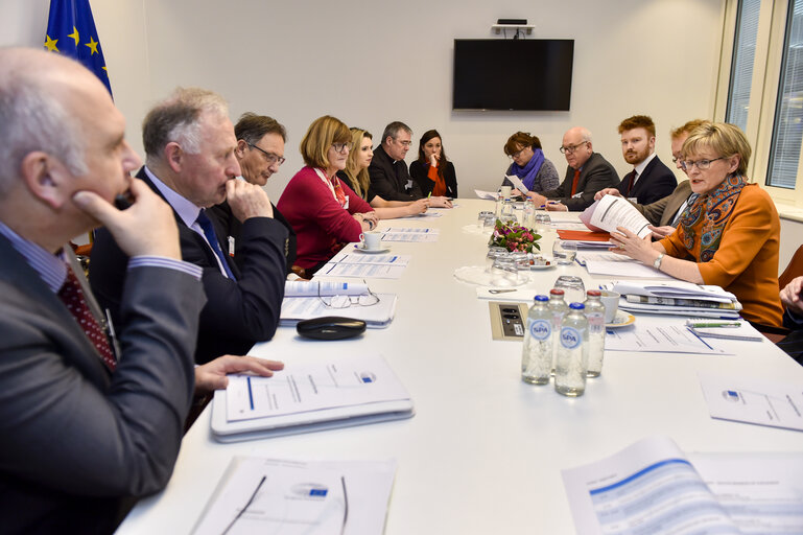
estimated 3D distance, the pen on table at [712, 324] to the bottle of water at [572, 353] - 0.57 meters
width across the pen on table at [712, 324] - 0.01 meters
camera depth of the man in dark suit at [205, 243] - 1.84 meters
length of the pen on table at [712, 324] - 0.13 meters
